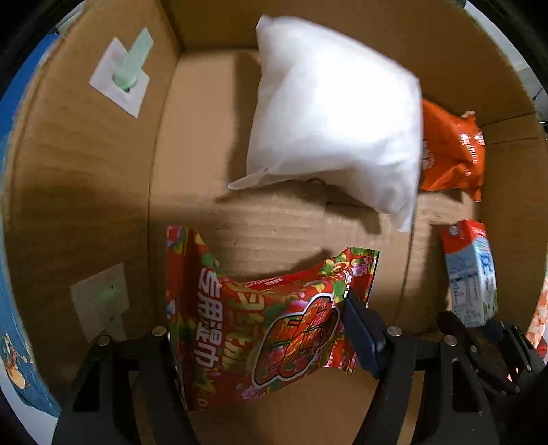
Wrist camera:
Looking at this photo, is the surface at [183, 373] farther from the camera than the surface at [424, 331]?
nope
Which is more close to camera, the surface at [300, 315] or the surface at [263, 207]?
the surface at [300, 315]
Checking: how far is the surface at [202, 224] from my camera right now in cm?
12.7 cm
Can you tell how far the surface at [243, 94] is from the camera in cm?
12.0 cm
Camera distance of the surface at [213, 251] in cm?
12.9 cm
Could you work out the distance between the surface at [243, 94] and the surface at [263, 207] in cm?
8.1 cm
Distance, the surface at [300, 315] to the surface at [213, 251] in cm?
7.2 cm
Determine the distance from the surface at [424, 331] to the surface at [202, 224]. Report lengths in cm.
23.1 cm
